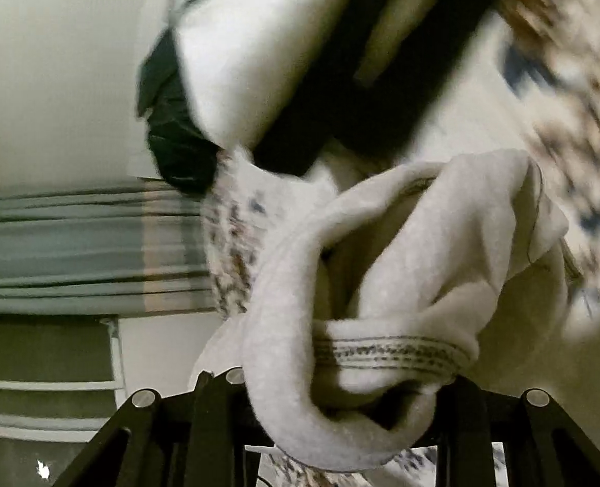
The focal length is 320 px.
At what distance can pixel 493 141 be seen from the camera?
24.8 cm

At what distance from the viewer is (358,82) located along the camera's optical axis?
0.968 ft

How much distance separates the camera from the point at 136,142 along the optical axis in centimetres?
189.2

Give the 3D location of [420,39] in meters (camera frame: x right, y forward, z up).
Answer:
(0.117, 0.258, 0.210)

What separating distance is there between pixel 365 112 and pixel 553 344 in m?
0.30

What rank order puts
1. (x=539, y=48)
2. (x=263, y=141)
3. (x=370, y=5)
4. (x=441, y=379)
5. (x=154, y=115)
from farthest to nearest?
(x=154, y=115)
(x=263, y=141)
(x=370, y=5)
(x=539, y=48)
(x=441, y=379)

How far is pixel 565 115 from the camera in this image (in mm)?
175

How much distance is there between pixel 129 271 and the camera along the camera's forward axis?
5.501 feet

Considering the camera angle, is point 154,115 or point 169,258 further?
point 169,258

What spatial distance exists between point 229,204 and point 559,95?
105.8 cm

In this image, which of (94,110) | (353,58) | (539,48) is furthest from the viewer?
(94,110)

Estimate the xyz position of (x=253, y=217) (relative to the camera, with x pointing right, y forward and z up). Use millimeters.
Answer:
(-131, 890, 71)

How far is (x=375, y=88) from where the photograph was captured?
0.30 metres

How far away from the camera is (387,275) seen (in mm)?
74

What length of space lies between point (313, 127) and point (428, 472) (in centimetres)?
47.4

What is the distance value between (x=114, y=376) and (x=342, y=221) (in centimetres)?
180.6

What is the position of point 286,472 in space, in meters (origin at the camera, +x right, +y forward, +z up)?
(-0.068, 0.855, -0.760)

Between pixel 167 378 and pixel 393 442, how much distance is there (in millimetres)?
1658

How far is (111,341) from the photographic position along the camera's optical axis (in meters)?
1.50

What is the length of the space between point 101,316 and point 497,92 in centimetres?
198.9

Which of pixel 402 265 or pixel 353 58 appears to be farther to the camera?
pixel 353 58

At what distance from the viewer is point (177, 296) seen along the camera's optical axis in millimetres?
1706
